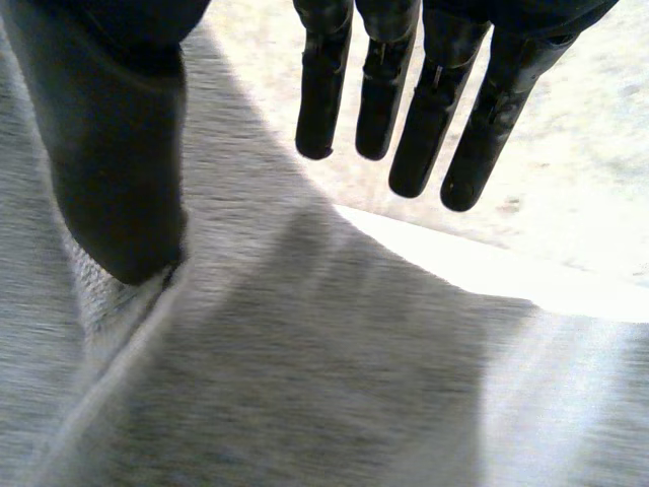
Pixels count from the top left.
- pixel (582,184) depth: 574 mm.
- pixel (418,211) depth: 661 mm.
- pixel (562,63) depth: 559 mm.
- pixel (624,105) depth: 542 mm.
